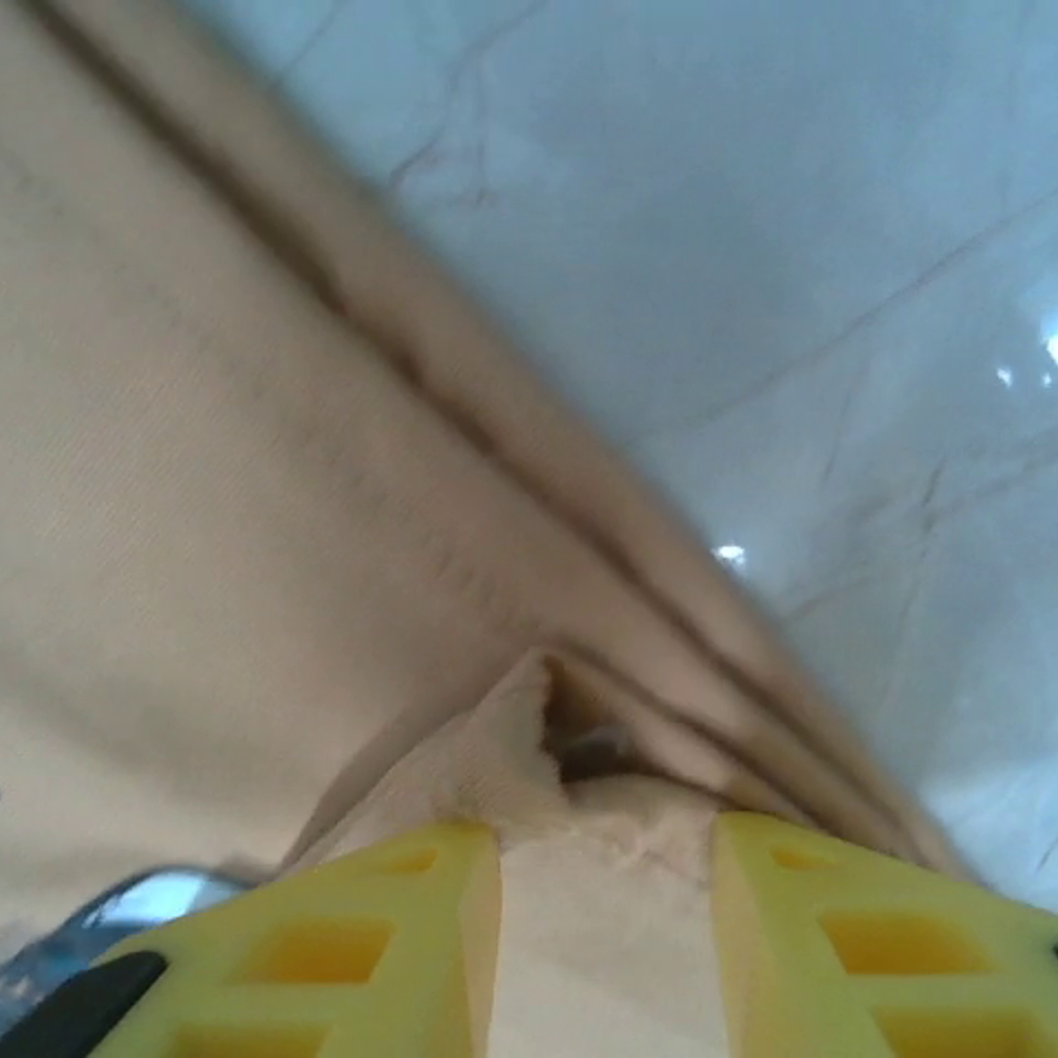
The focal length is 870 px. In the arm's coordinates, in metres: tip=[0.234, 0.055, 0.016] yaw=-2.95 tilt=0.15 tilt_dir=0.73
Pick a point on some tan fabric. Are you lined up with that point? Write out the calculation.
Tan fabric: pixel (243, 505)
Where the gripper would land: (604, 850)
Offset right in the picture ~ -0.036 m
Offset up in the picture ~ 0.037 m
Picture right, in the arm's axes = (cos(yaw), sin(yaw)) = (cos(-2.95), sin(-2.95)) = (-0.982, -0.190)
Picture up, in the arm's axes = (-sin(yaw), cos(yaw)) = (0.190, -0.982)
Move = offset right * picture right + offset up * picture up = -0.036 * (-0.982, -0.190) + 0.037 * (0.190, -0.982) = (0.042, -0.029) m
Goal = tip + move = (0.234, 0.055) + (0.042, -0.029) = (0.276, 0.026) m
Length of the move = sqrt(0.042**2 + (-0.029)**2) = 0.051 m
Lined up (within 0.02 m)? 0.051 >= 0.02, so no
